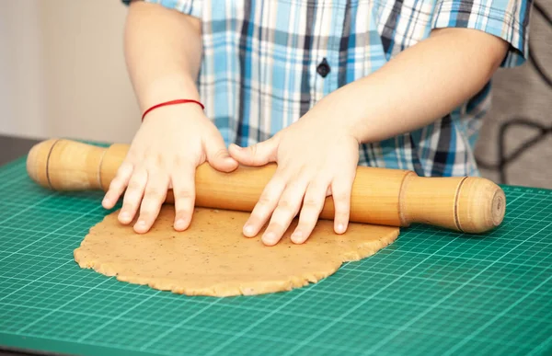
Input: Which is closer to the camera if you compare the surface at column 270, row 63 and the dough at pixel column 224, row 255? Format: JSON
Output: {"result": "dough at pixel column 224, row 255"}
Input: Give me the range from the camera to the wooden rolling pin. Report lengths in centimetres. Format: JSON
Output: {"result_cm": 90.9}
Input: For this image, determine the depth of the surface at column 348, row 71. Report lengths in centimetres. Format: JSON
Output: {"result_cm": 100.7}
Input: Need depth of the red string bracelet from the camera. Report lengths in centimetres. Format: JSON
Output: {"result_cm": 95.0}
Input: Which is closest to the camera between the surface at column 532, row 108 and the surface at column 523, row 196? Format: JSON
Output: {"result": "surface at column 523, row 196"}
